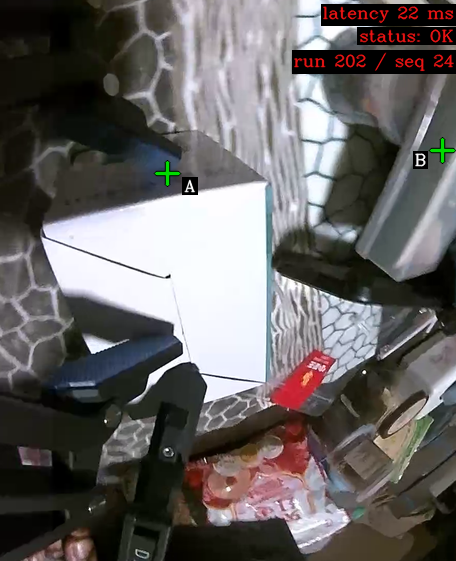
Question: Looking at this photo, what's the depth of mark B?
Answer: That's 145 mm.

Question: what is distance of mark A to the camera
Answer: It's roughly 117 mm from the lens.

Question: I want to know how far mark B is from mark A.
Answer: ~154 mm

